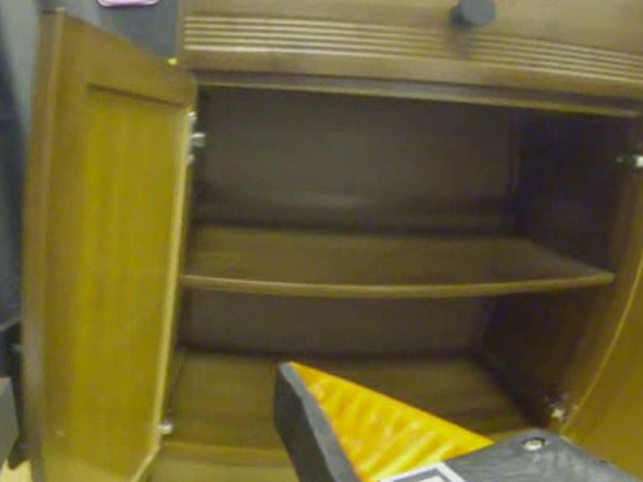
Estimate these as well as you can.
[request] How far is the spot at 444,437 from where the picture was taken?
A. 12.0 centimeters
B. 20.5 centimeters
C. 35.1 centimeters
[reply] A
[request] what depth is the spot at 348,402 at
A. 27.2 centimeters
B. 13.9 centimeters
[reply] B
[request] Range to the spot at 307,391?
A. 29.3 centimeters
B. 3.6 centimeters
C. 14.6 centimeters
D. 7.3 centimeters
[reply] C
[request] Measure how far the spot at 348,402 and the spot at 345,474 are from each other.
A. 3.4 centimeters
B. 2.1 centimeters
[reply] A
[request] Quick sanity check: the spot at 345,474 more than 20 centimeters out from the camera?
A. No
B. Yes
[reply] A
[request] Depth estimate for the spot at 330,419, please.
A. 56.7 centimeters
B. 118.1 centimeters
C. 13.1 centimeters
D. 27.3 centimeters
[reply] C
